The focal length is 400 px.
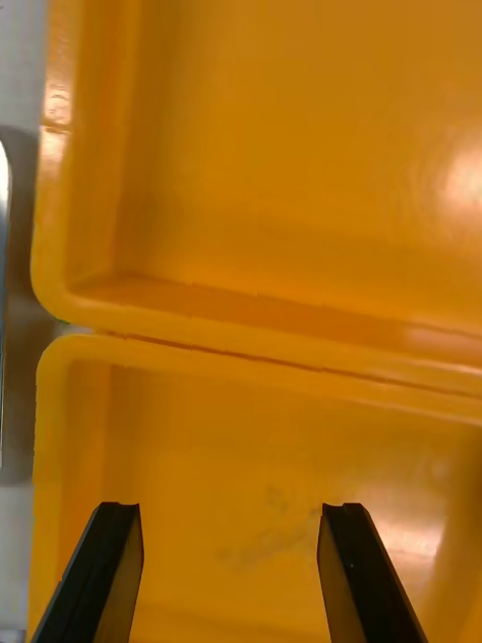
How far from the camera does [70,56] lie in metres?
0.175

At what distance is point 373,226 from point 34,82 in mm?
224

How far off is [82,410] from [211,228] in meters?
0.137

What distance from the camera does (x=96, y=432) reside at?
0.278m

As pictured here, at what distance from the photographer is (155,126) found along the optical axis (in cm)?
23.7

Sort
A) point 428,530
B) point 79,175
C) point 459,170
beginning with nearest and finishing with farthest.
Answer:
point 79,175 → point 459,170 → point 428,530

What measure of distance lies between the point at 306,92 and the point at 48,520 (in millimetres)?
291

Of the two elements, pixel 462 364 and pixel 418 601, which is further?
pixel 418 601

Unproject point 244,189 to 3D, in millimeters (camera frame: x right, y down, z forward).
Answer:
(2, -80, 245)

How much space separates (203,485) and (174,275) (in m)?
0.156

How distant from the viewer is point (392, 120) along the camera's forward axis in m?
0.234

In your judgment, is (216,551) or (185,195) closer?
(185,195)

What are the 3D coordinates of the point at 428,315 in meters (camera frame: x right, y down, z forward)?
(0.121, -0.004, 0.261)

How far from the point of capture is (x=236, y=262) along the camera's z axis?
0.256 metres

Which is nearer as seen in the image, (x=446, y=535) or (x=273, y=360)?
(x=273, y=360)

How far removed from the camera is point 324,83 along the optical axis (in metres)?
0.230

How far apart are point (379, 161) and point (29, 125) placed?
214mm

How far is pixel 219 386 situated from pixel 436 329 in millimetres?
149

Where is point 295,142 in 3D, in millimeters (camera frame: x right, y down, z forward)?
(32, -106, 238)

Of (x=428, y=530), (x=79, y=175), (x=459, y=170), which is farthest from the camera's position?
(x=428, y=530)

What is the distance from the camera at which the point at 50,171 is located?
0.608 ft

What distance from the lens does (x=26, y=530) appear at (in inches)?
12.29

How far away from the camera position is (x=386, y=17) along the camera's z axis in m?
0.222
